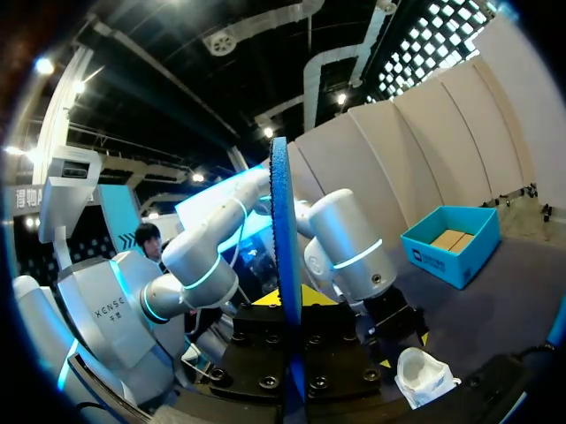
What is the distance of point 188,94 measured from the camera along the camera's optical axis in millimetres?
2693

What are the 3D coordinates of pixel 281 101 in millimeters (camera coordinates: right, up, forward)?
(-385, 3158, 4345)

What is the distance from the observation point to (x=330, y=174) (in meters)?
1.910

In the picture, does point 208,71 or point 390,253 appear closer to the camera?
point 390,253

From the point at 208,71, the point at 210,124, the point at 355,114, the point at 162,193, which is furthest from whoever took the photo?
the point at 162,193

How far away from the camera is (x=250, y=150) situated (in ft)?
17.986

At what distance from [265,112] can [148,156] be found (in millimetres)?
3367

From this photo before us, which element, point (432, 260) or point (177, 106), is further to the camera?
point (177, 106)

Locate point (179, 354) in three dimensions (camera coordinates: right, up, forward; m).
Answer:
(-0.366, -0.431, 0.375)

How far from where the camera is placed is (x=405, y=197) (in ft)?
5.760

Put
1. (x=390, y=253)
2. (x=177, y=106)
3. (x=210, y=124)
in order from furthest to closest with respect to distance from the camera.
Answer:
(x=210, y=124) > (x=177, y=106) > (x=390, y=253)

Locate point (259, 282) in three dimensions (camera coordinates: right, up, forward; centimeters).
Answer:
(-46.7, -83.6, 226.5)

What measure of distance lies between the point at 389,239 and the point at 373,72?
4.675m

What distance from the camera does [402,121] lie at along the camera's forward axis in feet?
5.945

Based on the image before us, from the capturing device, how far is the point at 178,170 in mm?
4345

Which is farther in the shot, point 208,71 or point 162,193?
point 162,193

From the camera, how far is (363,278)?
0.889 feet

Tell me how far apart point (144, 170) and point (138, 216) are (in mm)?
2528

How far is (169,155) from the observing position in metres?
3.856

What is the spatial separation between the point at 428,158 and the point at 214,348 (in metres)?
2.892

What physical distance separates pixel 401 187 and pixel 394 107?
1.080 m

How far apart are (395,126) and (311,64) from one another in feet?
9.362

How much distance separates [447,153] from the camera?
162.8 cm
